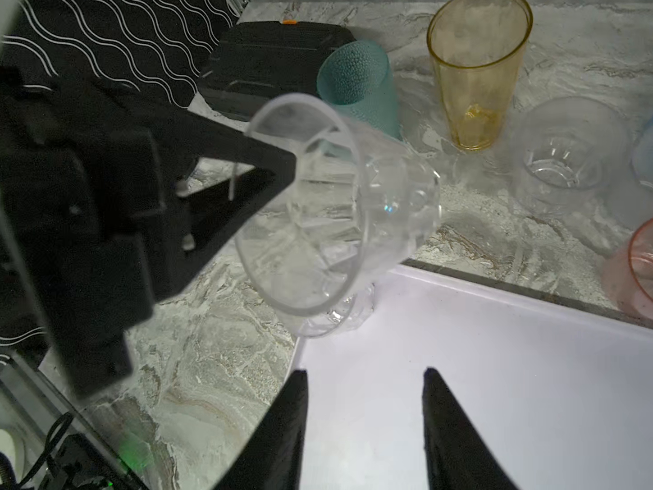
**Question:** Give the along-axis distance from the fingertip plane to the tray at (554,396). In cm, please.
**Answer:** approximately 11.0 cm

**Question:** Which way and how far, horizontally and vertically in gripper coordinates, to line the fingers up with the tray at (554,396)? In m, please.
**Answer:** 0.163 m right, then 0.162 m down

